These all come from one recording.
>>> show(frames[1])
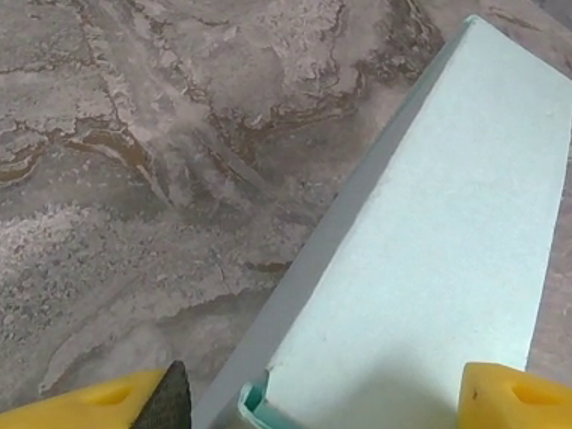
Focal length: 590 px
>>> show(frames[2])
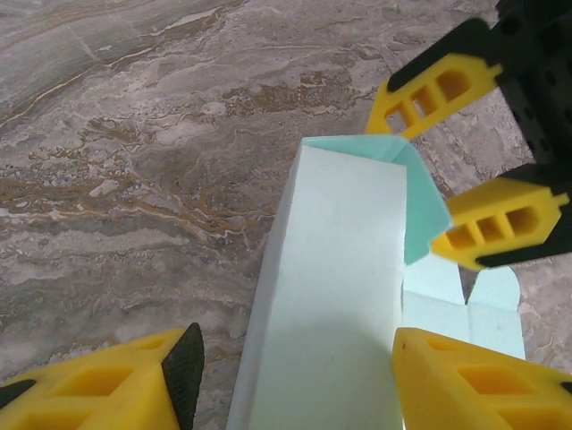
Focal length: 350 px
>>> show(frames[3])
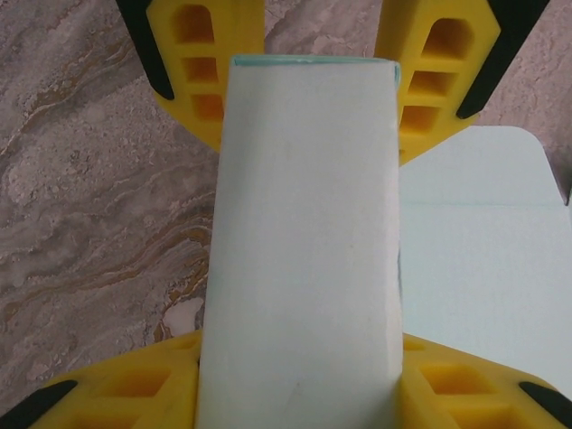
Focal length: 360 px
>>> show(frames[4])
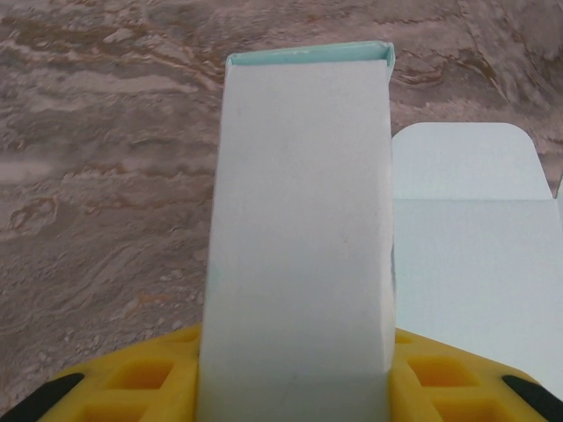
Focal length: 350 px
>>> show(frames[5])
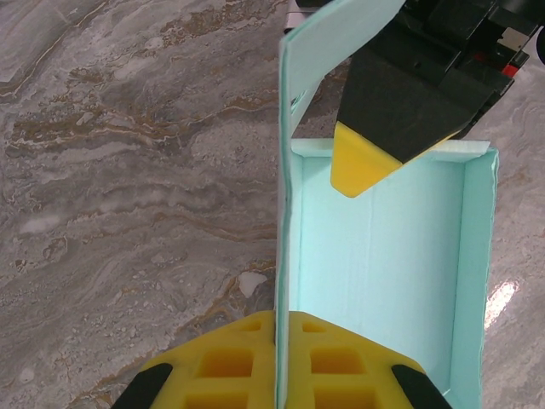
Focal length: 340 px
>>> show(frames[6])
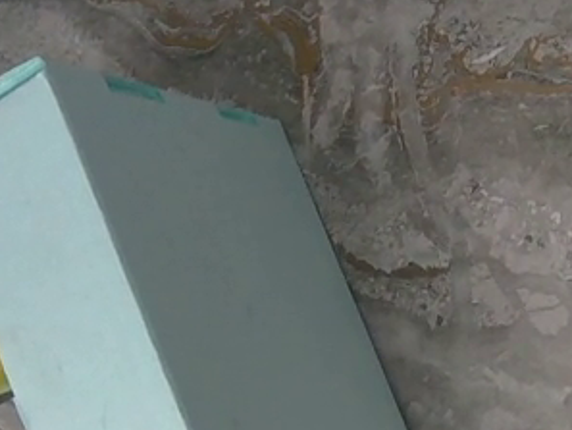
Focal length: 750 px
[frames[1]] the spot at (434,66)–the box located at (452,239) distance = 3 inches
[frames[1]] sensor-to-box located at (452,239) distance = 5 inches
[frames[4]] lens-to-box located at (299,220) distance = 3 inches
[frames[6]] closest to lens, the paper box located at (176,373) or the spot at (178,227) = the paper box located at (176,373)
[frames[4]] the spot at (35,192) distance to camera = 7 inches
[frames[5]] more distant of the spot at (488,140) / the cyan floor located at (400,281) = the spot at (488,140)
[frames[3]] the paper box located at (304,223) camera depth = 3 inches
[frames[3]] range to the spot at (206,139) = 4 inches
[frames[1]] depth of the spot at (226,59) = 11 inches
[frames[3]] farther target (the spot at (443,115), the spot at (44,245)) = the spot at (44,245)
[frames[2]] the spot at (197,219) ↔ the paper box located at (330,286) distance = 5 inches
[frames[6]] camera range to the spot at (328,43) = 10 inches
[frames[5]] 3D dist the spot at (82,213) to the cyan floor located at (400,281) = 10 inches
